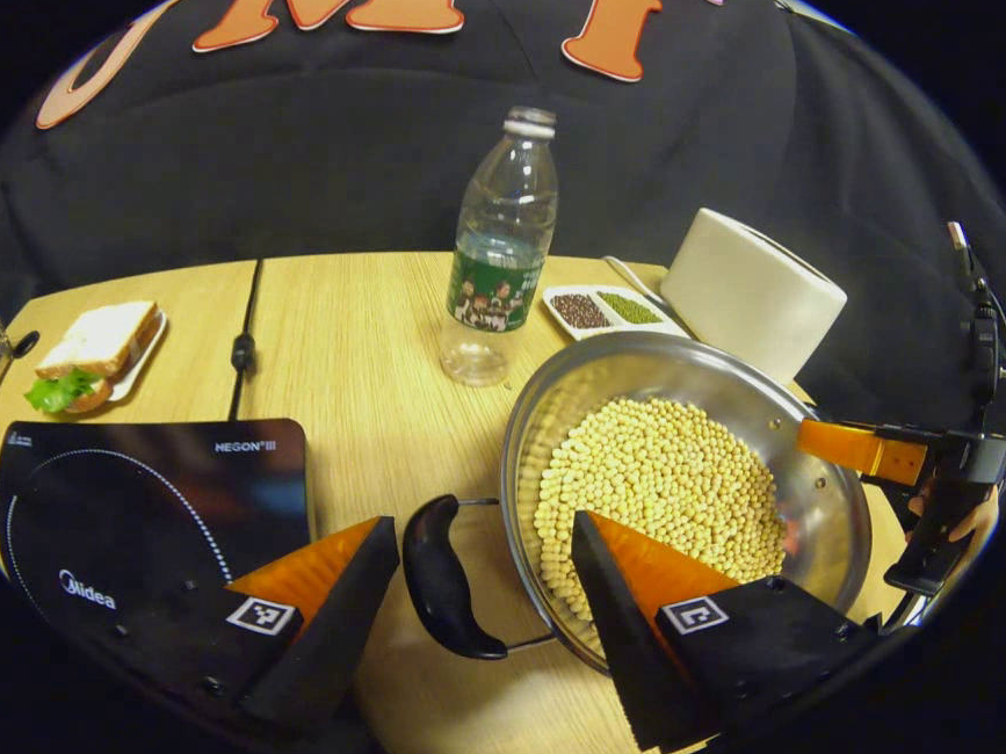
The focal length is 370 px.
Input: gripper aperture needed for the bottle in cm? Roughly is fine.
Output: 6 centimeters
